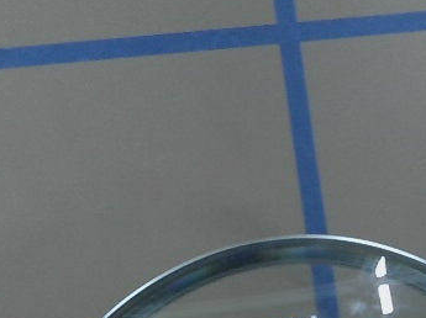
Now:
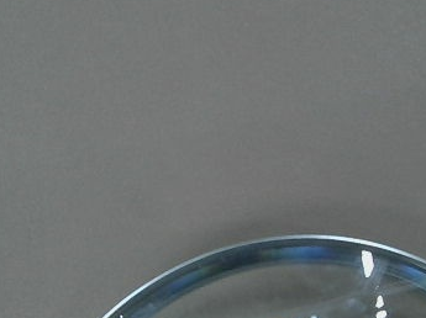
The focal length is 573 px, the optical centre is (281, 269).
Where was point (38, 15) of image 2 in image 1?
out of view
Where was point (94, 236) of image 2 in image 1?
out of view
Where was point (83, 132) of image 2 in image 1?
out of view
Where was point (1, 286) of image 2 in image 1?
out of view
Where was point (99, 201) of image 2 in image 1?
out of view
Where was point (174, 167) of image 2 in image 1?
out of view
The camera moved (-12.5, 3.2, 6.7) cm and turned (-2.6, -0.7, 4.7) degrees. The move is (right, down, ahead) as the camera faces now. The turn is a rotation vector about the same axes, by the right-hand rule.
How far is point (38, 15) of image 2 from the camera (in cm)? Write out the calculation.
Match in image 1: out of view, so can't triangulate
Depth by eye ≈ 19.4 cm
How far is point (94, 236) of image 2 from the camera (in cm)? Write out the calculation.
Match in image 1: out of view, so can't triangulate
Depth by eye ≈ 19.2 cm
